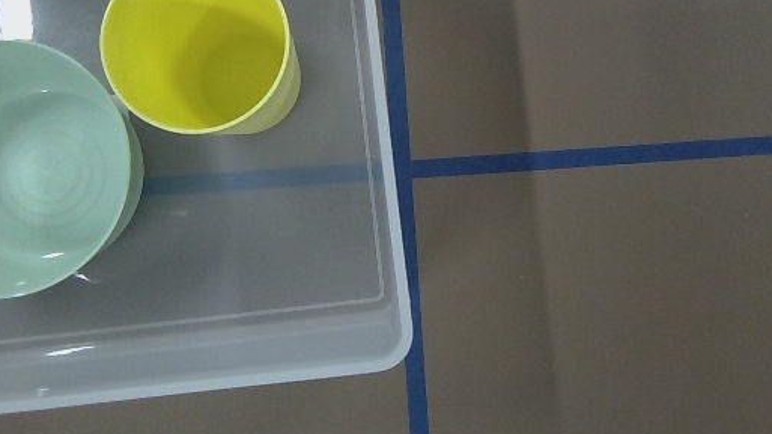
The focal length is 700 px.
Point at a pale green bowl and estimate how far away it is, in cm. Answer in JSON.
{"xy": [53, 149], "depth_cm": 36.5}
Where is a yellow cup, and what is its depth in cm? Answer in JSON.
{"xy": [197, 50], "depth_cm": 36.1}
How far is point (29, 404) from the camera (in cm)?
26.3
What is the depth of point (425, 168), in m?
0.375
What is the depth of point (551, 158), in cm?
37.8
